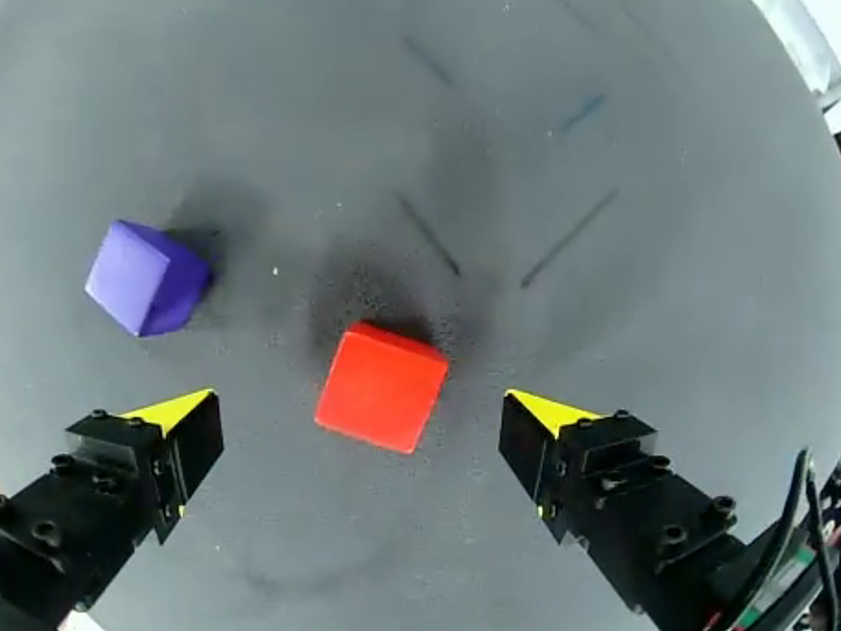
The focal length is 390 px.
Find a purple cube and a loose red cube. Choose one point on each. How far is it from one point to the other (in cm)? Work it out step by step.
Purple cube: pixel (144, 275), depth ≈ 10.8 cm
Loose red cube: pixel (382, 386), depth ≈ 10.1 cm
Difference in the image plane ≈ 8.0 cm
Depth difference = 10.8 - 10.1 = 0.7 cm
Distance = sqrt(difference in the image plane^2 + depth difference^2) = sqrt(8.0^2 + 0.7^2) = 8.0 cm
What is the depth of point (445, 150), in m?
0.14
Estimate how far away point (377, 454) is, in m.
0.13
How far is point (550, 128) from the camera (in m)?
0.14
